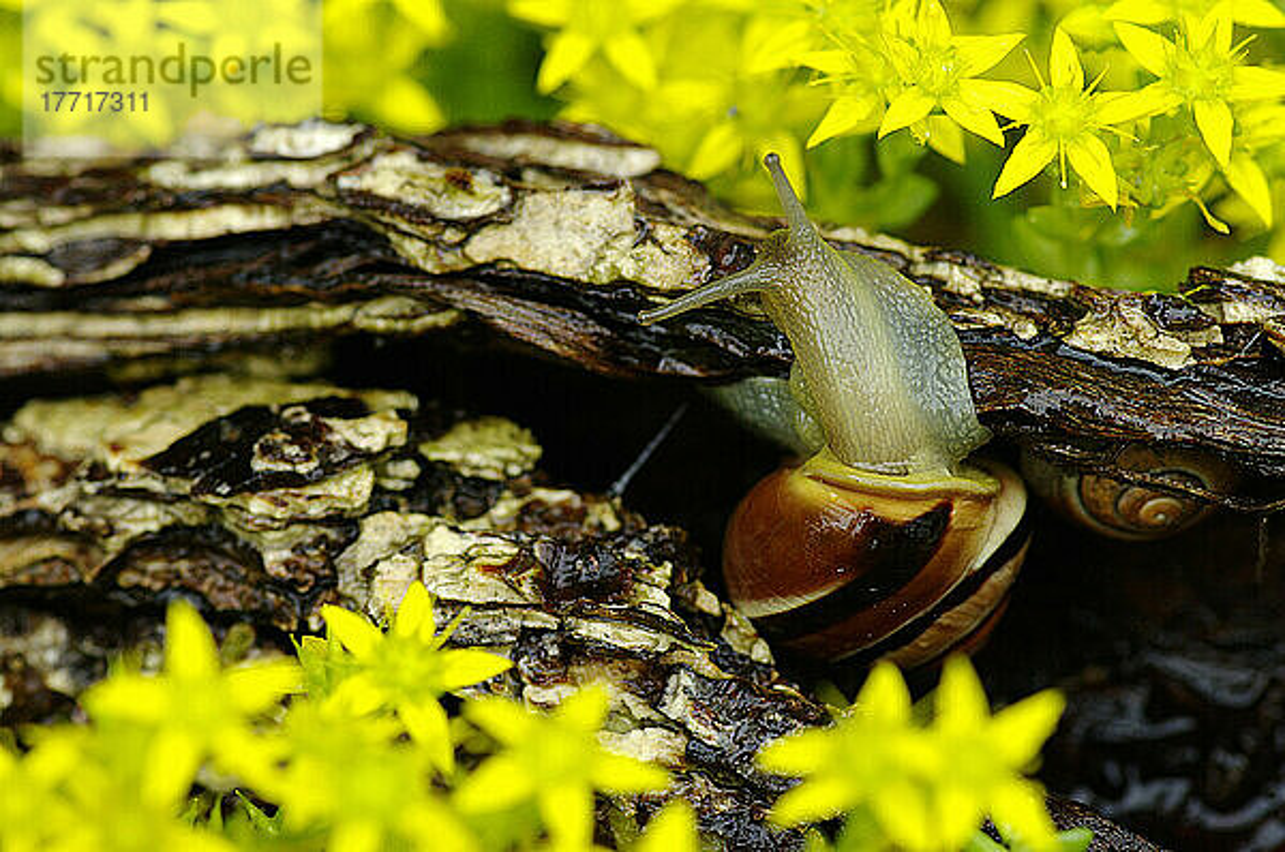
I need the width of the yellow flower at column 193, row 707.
12 mm
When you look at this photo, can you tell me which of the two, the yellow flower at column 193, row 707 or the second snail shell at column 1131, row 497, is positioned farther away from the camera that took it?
the second snail shell
